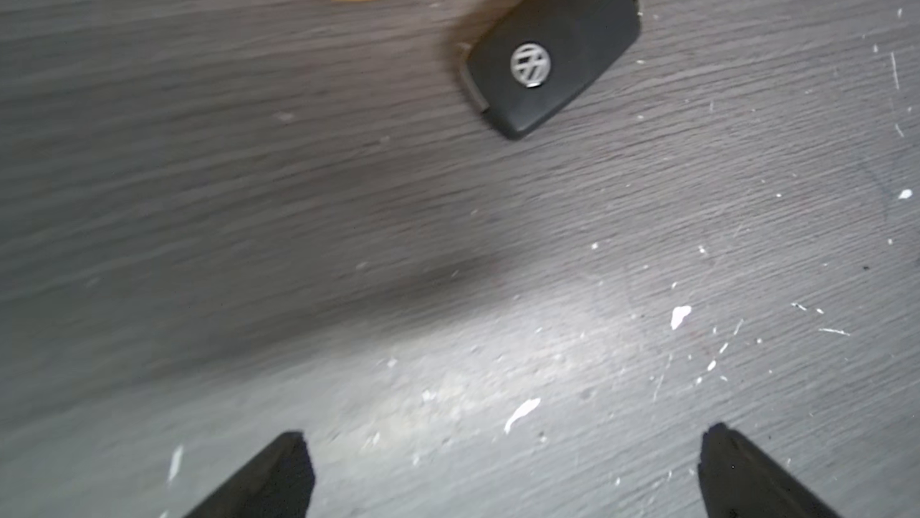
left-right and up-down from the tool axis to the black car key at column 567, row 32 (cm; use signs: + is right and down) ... 2.1, -7.8
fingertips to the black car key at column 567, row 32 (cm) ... 11.6
